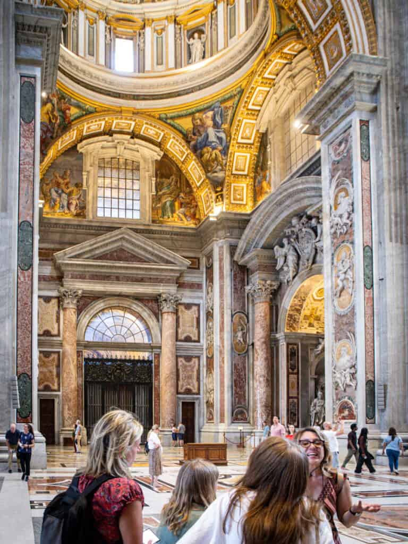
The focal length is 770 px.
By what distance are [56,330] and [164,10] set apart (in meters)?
11.5

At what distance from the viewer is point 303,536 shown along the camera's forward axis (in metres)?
2.21

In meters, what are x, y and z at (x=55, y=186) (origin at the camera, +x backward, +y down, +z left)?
(-27.22, -3.03, 5.24)

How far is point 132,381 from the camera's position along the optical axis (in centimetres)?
2669

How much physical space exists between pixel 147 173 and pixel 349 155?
12.4m

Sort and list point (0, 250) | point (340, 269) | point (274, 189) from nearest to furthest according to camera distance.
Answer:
point (0, 250)
point (340, 269)
point (274, 189)

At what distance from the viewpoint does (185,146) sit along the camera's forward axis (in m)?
27.0

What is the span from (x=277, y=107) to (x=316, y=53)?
631cm

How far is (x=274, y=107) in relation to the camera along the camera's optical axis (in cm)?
2519

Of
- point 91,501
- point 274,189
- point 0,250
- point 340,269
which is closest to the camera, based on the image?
point 91,501

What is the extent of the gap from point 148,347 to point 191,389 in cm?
212

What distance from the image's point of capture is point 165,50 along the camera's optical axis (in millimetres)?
26469

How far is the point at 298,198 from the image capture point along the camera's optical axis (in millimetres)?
21672

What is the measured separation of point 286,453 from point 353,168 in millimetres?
15022

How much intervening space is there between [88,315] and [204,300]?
164 inches

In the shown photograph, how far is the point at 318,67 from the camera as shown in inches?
739

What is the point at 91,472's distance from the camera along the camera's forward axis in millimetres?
2965

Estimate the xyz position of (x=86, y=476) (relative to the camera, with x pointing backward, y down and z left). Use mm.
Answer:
(-2980, 791, 453)

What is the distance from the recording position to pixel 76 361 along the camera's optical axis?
26.1 meters

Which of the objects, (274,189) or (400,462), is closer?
(400,462)

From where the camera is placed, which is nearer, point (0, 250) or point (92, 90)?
point (0, 250)

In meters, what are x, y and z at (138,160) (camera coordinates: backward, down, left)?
(-28.19, -4.09, 2.40)

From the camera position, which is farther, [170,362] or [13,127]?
[170,362]
